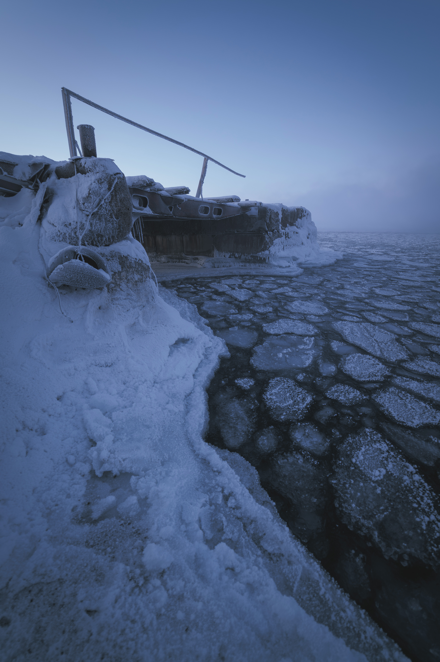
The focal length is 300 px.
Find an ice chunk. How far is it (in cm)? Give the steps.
Pixel: (301, 488)
Endpoints: (288, 453), (316, 532)
Span in pixels = sqrt((316 - 288)^2 + (532 - 453)^2) = 84 px
True span ≈ 61.2 cm
Depth = focal length * true span / span in pixels = 300 * 61.2 / 84 = 218.6 cm
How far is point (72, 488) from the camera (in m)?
2.045
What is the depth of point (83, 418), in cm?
241.2
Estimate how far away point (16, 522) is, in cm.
184.9
